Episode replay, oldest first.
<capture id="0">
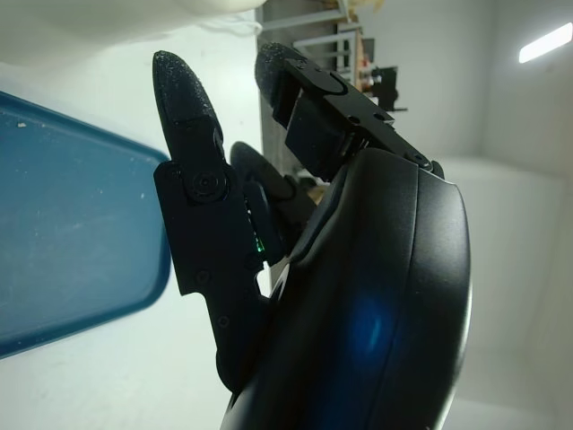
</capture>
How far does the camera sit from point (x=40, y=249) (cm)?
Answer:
About 17.5 cm.
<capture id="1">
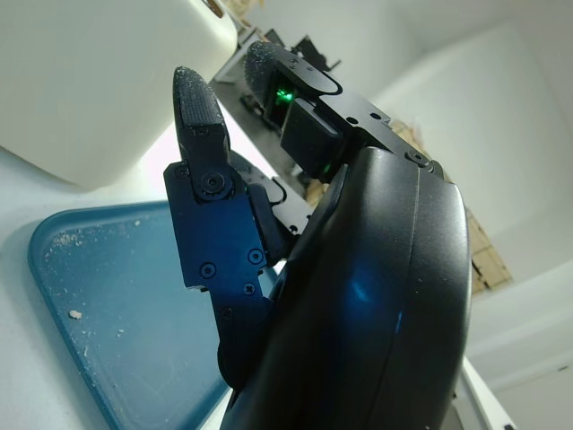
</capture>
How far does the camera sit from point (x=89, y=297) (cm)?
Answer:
About 14.4 cm.
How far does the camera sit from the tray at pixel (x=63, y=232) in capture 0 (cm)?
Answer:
About 19.0 cm from the camera.
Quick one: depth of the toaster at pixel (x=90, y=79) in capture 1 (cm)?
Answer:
Roughly 13.5 cm from the viewpoint.
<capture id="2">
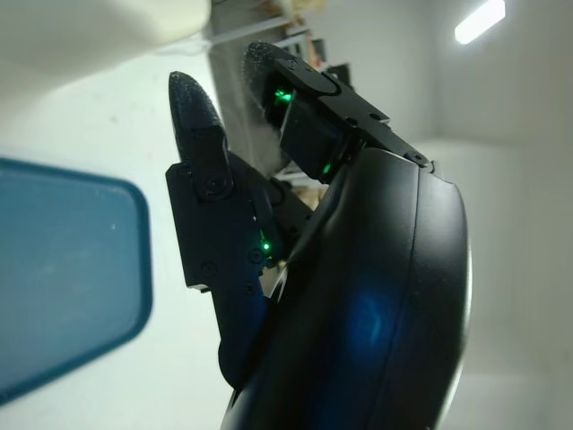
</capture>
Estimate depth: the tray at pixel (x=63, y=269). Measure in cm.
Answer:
It's 20.6 cm away.
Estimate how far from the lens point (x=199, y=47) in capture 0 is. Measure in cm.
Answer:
About 32.2 cm from the camera.
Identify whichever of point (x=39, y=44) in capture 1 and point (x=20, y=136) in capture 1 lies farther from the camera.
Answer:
Point (x=20, y=136) in capture 1, it's more distant.
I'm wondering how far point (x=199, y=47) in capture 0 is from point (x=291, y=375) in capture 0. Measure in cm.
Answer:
That's roughly 37.4 cm.
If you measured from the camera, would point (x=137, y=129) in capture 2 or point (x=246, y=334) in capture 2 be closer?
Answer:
Point (x=246, y=334) in capture 2 is the nearer one.
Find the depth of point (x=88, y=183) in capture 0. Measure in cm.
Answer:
Close to 20.7 cm.
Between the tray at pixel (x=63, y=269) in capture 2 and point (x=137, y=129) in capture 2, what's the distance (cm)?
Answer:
~16.2 cm
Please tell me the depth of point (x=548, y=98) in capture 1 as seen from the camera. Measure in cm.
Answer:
232.2 cm from the camera.
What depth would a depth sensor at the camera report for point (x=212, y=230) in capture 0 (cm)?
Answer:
Maybe 7.2 cm.
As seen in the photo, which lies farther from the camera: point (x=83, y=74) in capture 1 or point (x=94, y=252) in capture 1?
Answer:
Point (x=94, y=252) in capture 1 is further.
